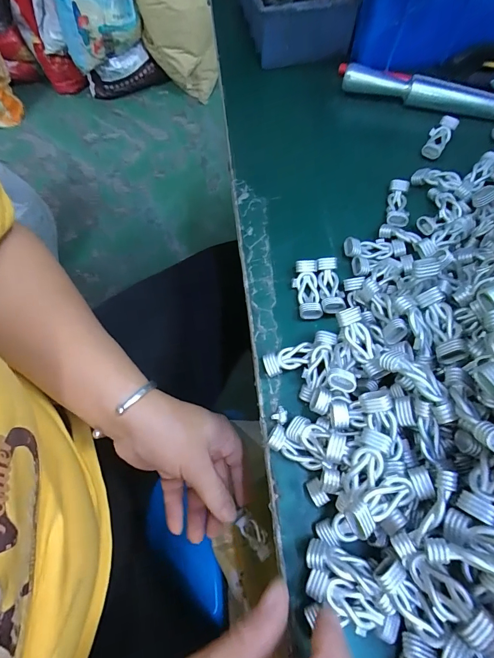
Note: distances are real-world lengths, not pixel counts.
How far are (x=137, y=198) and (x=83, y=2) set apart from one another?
102.4 centimetres

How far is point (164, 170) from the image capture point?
139.6cm

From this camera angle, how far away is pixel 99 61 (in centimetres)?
149.5

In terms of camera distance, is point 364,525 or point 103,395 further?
point 103,395

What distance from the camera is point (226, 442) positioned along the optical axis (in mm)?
291

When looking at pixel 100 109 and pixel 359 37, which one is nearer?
pixel 359 37

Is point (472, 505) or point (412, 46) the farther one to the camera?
point (412, 46)

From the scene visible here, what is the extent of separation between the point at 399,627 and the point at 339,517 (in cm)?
5.2

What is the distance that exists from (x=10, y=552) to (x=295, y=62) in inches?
17.19

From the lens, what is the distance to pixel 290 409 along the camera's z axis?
227 mm

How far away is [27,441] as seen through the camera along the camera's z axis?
18.1 cm

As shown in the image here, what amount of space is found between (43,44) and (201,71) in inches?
32.59

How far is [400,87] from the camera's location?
0.323 meters

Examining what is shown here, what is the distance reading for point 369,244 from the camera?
0.272 metres

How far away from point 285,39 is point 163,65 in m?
1.511

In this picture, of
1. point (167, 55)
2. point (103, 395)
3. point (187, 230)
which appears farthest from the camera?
point (167, 55)

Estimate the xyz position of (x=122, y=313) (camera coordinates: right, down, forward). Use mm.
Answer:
(-164, -21, 473)

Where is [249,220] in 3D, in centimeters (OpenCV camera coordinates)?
(0.2, -8.7, 28.9)

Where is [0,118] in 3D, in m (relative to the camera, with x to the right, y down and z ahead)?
(-1.077, -0.918, 1.567)

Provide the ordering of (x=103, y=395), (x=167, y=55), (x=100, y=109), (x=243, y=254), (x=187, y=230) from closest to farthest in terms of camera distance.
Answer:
(x=103, y=395) → (x=243, y=254) → (x=187, y=230) → (x=167, y=55) → (x=100, y=109)

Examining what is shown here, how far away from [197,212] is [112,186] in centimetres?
40.5

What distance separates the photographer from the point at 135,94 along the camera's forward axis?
5.223 feet

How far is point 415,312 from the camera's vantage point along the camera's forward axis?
20.7 cm
